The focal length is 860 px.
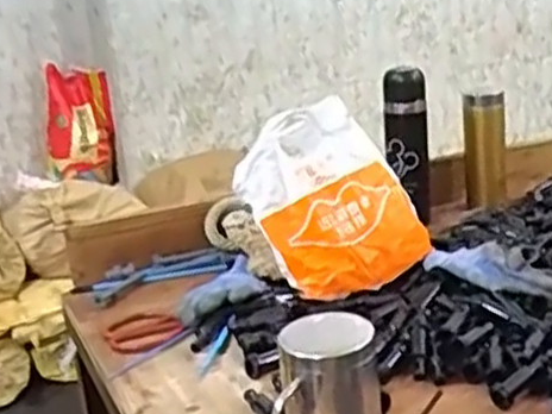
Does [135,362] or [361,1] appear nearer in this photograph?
[135,362]

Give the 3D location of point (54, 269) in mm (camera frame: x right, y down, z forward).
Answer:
(-571, 162, 2297)

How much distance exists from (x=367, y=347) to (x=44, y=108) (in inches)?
79.54

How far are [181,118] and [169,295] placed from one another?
1.630 metres

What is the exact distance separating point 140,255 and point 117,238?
0.041 m

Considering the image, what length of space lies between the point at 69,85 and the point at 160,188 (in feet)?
1.722

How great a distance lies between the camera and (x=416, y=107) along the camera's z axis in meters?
1.186

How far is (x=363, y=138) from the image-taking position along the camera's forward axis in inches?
42.24

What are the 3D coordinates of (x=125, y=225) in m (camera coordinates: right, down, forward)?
(-0.193, 0.024, 1.138)

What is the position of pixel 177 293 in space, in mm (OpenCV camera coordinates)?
(-118, 105, 1062)

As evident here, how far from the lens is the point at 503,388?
0.775 m

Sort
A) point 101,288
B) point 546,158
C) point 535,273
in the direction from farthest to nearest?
1. point 546,158
2. point 101,288
3. point 535,273

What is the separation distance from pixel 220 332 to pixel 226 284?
0.266 feet

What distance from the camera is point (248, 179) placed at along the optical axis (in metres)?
0.968

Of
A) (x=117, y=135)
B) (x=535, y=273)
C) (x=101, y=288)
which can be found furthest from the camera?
(x=117, y=135)

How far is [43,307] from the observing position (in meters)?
2.273

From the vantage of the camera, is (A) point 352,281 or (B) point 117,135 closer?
(A) point 352,281

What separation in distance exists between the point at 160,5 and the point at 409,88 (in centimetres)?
175.7

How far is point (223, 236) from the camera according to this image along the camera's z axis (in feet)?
3.806

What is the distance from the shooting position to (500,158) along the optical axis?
126.8cm

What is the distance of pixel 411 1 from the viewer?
2785mm

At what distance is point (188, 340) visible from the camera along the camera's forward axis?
0.965 meters

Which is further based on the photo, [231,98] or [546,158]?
[231,98]
